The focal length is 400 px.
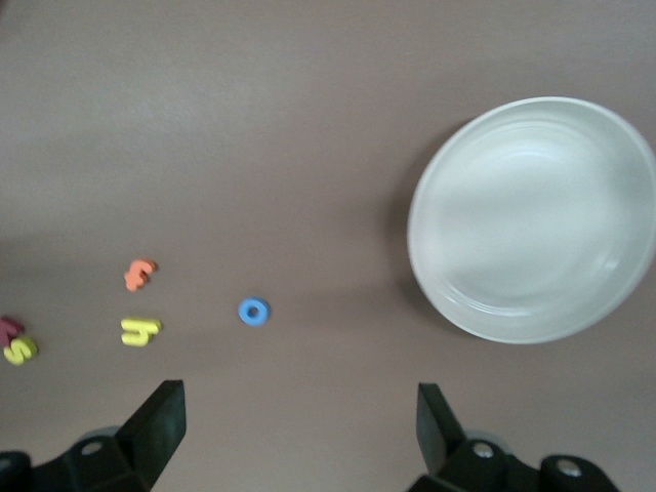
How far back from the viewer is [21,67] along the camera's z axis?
316 mm

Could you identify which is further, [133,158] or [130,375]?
[130,375]

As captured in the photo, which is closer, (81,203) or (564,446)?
(81,203)

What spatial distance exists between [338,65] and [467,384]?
1.012 feet

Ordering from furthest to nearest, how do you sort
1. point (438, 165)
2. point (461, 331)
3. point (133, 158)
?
point (461, 331)
point (133, 158)
point (438, 165)

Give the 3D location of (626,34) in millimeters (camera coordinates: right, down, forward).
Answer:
(226, -163, 301)

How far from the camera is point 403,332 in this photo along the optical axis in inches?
14.36

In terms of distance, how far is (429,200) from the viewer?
31.9 cm

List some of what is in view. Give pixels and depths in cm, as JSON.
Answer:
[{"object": "brown table", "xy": [257, 132], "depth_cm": 32.4}]

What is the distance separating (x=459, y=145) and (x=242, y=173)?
0.579ft

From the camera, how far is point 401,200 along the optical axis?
1.098ft

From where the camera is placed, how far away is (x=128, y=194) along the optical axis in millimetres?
338

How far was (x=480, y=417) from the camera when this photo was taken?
38.5 cm

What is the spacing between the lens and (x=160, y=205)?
340 millimetres

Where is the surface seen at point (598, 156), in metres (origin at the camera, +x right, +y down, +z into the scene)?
(0.213, -0.073, 0.313)

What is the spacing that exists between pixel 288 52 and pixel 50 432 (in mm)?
434

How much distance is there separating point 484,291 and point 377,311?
0.10 m

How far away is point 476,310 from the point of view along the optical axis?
0.34 meters
